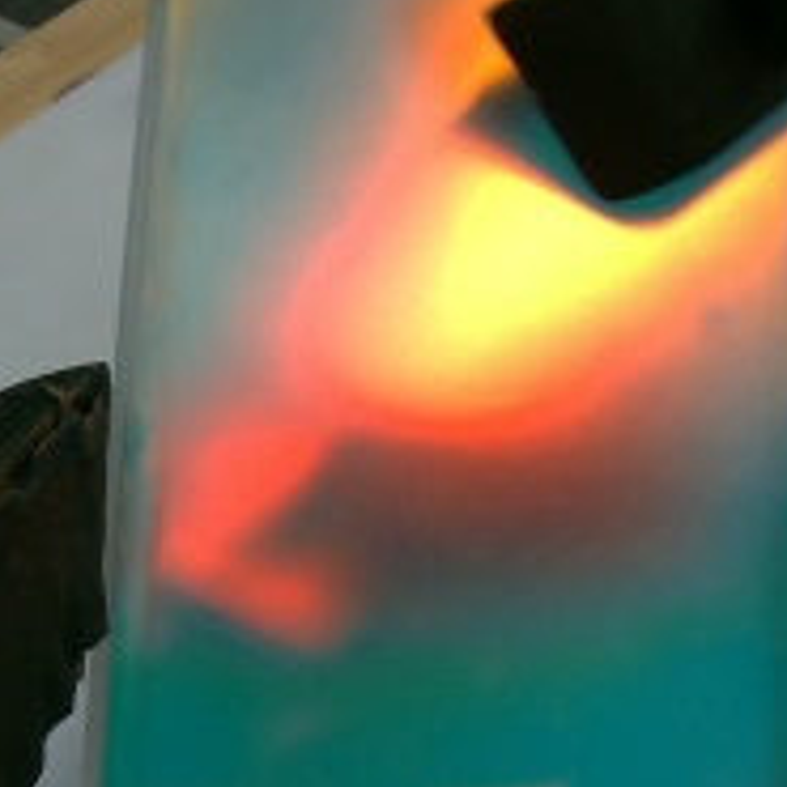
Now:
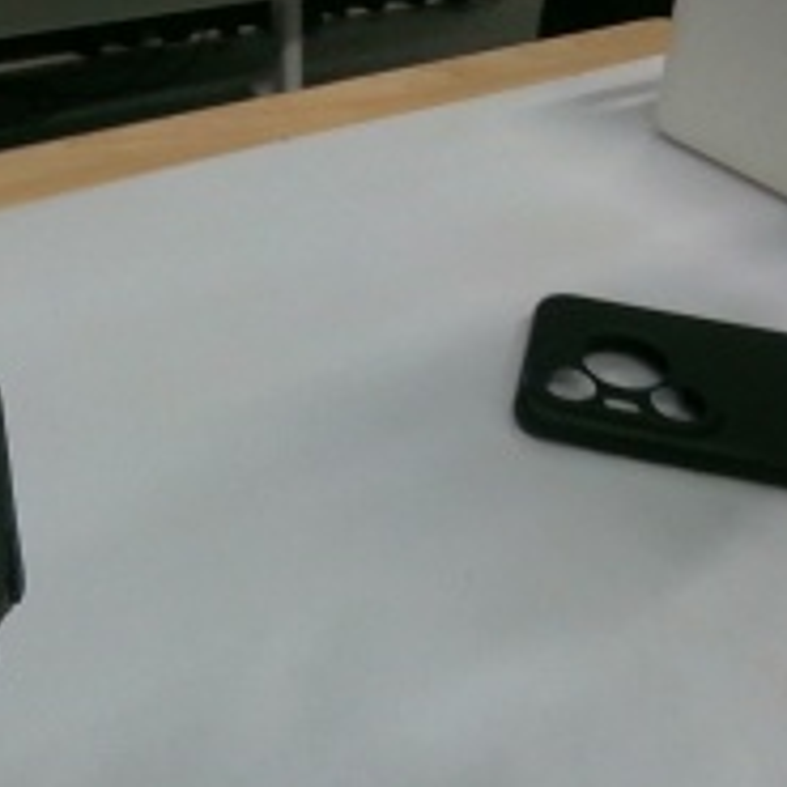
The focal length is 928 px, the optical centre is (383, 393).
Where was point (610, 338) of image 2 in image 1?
hidden
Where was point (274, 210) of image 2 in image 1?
out of view
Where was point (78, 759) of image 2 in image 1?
out of view
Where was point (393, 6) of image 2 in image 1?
out of view
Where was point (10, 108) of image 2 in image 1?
out of view
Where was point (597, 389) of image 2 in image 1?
hidden
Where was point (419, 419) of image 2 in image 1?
hidden
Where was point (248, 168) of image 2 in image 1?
out of view
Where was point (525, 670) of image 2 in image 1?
out of view
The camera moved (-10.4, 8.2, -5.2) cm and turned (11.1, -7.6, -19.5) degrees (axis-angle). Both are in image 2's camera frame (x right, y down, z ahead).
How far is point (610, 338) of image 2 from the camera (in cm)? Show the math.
In image 1: hidden, so can't triangulate
Depth by eye: about 32.7 cm
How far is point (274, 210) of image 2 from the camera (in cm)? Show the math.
In image 1: out of view, so can't triangulate
Depth by eye: about 40.7 cm
